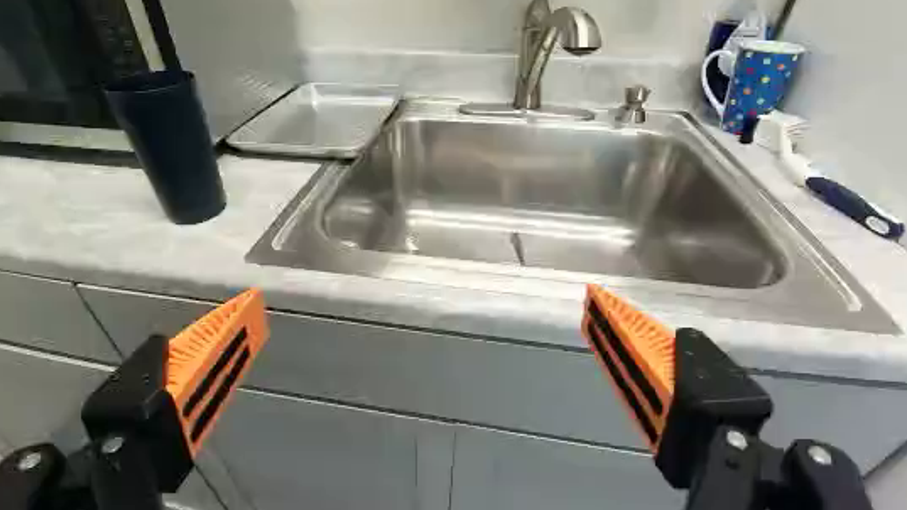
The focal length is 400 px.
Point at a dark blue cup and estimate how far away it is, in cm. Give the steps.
Pixel: (168, 147)
Opposite edges: (145, 73), (190, 223)
Apparent span = √((190 − 145)² + (223 − 73)²) = 157 px
Physical span ≈ 18.1 cm
Distance = focal length × physical span ÷ apparent span = 400 × 18.1 ÷ 157 = 46.1 cm
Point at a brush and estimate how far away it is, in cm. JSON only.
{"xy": [847, 198], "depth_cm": 48.0}
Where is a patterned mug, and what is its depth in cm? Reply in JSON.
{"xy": [760, 86], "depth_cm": 63.2}
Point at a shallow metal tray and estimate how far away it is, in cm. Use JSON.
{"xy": [318, 119], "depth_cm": 77.3}
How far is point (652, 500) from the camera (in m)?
0.510
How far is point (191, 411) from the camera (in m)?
0.124
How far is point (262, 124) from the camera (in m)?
0.725
